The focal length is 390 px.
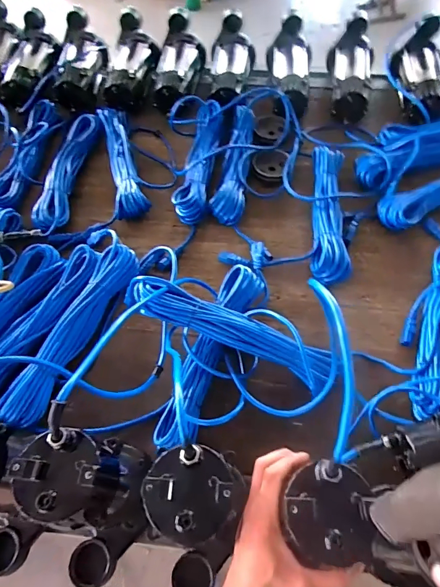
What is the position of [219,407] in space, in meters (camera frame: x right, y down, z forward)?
(-0.002, 0.185, 0.634)

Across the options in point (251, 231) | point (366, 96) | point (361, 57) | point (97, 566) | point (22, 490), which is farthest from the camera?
point (361, 57)

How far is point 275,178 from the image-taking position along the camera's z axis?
0.908 m

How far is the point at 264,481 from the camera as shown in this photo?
0.392 m

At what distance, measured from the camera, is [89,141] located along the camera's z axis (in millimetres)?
947

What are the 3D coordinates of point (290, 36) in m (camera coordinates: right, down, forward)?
(0.187, -0.679, 1.031)

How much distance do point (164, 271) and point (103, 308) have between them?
14.1 cm

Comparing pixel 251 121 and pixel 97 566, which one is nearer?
pixel 97 566

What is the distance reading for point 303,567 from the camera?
0.353 meters

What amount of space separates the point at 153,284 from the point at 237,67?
74.1 cm

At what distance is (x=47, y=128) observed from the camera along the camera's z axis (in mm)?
978

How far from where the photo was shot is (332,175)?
0.847 m

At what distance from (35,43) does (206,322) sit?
104.3 centimetres

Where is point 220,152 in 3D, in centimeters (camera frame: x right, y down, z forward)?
(0.1, -32.1, 89.2)

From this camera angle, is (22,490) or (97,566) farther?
(97,566)

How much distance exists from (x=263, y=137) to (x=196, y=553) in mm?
872

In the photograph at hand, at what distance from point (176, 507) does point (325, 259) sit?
50.8cm

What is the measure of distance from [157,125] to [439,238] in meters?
0.776

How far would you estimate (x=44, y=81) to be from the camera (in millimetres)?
1035

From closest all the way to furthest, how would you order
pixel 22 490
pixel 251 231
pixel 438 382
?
pixel 22 490
pixel 438 382
pixel 251 231

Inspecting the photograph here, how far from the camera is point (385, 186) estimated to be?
2.770 ft

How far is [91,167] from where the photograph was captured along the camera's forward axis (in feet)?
3.005
